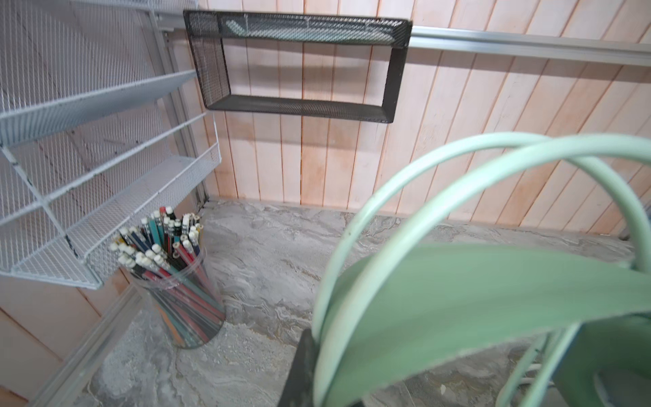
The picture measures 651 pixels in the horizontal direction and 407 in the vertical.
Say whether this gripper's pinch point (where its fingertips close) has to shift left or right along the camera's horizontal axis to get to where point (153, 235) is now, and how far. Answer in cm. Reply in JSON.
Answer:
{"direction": "left", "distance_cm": 20.8}

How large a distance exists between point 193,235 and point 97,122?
0.261 meters

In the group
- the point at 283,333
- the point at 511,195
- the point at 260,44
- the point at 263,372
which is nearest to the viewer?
the point at 263,372

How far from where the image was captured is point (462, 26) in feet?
1.433

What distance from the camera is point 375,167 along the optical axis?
23.55 inches

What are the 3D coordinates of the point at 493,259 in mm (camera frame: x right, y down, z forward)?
(59, 16, 77)

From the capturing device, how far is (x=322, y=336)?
8.0 centimetres

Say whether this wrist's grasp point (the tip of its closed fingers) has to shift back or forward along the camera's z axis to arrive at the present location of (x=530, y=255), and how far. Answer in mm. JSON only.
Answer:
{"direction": "back", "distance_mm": 17}

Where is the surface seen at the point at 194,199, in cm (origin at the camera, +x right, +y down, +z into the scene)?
(-34.5, -2.6, 63.5)

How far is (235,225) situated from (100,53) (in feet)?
1.183

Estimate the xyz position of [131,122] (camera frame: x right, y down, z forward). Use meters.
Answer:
(-0.337, -0.146, 0.411)

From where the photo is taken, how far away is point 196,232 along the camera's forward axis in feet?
0.920

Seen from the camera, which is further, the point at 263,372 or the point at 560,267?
the point at 263,372

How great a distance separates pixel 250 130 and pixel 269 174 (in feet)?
0.383

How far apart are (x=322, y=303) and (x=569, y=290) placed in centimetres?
7.2

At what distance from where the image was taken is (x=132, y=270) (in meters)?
0.240

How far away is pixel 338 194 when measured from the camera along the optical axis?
2.121ft

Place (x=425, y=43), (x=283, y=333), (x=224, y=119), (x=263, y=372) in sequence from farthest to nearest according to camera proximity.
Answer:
(x=224, y=119)
(x=425, y=43)
(x=283, y=333)
(x=263, y=372)

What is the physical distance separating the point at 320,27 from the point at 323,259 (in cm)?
38.7

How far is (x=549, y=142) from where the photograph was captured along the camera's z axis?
6.1 centimetres

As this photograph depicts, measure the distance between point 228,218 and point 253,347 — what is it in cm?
31.6

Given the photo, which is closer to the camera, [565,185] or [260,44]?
[260,44]

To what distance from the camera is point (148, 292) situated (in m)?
0.270

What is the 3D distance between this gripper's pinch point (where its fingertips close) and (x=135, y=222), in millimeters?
298

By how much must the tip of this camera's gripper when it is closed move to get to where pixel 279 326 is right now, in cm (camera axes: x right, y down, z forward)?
(-6.3, 12.9, 28.1)

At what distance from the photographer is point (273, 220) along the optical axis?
0.576 metres
